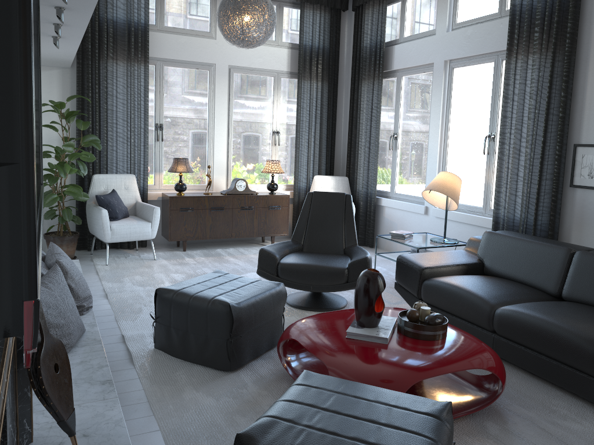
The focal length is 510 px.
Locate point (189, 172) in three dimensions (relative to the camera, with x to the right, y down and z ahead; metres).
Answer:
(-1.14, -0.31, 5.45)

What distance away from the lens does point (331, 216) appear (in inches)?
165

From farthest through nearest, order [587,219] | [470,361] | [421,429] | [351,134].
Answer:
[351,134], [587,219], [470,361], [421,429]

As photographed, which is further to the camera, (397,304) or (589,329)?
(397,304)

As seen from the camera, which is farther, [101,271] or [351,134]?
[351,134]

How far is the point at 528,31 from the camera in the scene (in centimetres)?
410

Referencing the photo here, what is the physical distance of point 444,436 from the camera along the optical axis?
5.07ft

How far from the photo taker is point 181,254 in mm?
5423

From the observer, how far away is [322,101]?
21.1ft

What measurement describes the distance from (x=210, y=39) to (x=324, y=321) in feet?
13.8

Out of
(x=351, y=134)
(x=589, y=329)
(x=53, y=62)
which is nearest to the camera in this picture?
(x=589, y=329)

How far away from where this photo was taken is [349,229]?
4132 mm

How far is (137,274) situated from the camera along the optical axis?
14.9 ft

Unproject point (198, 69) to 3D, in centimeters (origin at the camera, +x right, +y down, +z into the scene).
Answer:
(-112, -151, 585)

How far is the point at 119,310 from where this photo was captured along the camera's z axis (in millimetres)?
3592

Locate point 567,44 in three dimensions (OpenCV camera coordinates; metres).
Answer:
(2.02, -1.17, 3.83)

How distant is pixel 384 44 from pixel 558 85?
235 centimetres

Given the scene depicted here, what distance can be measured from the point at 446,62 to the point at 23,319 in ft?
17.1

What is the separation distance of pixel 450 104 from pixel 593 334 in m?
3.08

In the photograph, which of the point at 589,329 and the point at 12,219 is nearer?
the point at 12,219

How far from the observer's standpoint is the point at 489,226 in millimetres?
4590

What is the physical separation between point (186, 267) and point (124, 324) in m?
1.54

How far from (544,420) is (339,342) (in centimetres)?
98
